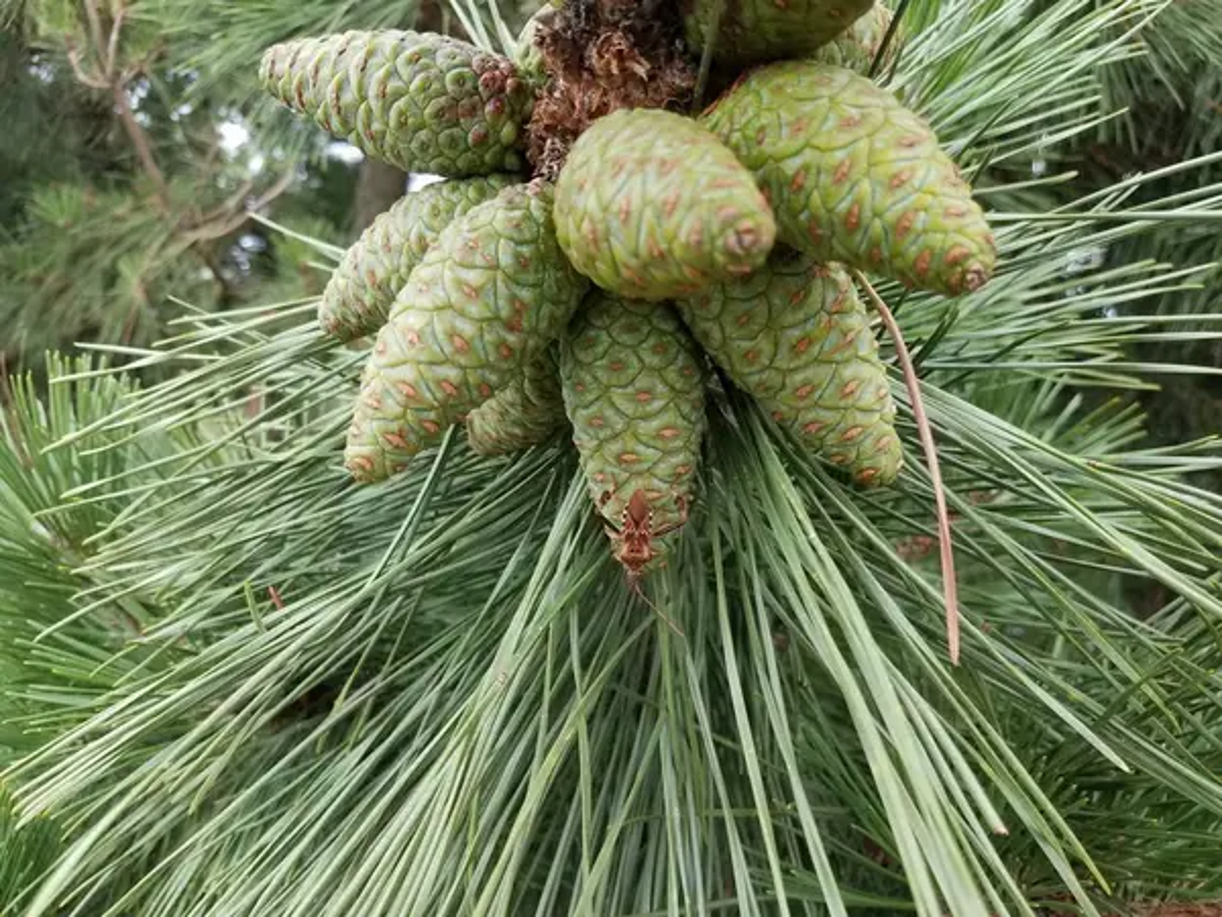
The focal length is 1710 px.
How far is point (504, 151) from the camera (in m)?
0.400
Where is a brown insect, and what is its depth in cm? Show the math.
Position in the image: (642, 543)
Edge pixels: (638, 490), (671, 628)
Apparent size = √((671 - 638)² + (628 - 490)²) = 142 px
Real size ≈ 3.1 cm
Depth = focal length × real size / apparent size = 1710 × 3.1 / 142 = 37.3 cm
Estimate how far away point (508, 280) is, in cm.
36.2
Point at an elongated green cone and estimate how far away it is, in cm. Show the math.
Position in the image: (463, 327)
Edge pixels: (353, 475), (552, 196)
Apparent size = √((552 - 353)² + (475 - 196)²) = 343 px
Real size ≈ 7.3 cm
Depth = focal length × real size / apparent size = 1710 × 7.3 / 343 = 36.4 cm
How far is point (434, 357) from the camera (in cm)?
36.2
